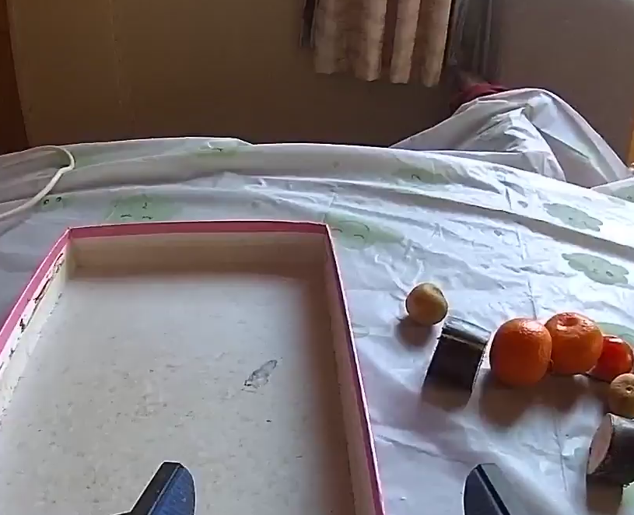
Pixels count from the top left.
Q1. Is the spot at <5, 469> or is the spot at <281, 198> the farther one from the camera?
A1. spot at <281, 198>

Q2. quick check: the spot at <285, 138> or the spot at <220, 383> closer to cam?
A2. spot at <220, 383>

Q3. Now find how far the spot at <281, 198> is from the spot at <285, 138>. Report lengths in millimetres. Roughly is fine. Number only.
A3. 1031

